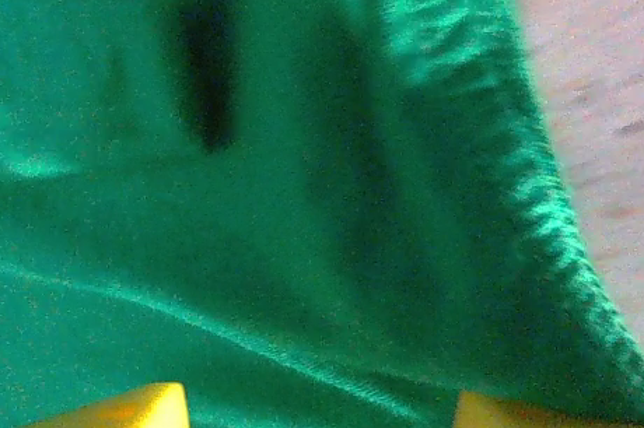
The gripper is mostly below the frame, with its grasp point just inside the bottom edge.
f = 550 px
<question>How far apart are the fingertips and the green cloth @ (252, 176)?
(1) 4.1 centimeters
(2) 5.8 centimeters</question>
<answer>1</answer>
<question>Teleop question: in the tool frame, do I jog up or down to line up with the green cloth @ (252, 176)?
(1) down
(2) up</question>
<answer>2</answer>
